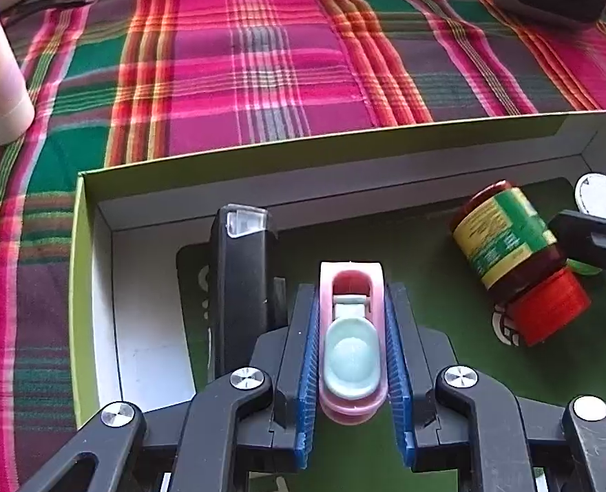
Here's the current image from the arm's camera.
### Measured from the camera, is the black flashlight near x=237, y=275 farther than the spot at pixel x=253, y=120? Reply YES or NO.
NO

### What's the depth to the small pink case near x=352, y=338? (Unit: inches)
4.4 inches

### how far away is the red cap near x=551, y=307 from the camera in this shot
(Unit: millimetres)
123 millimetres

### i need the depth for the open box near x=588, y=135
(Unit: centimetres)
17.7 centimetres

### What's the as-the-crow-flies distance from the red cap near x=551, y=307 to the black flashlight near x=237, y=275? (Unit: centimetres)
10.1 centimetres

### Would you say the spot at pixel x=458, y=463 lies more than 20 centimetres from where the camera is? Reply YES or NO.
NO

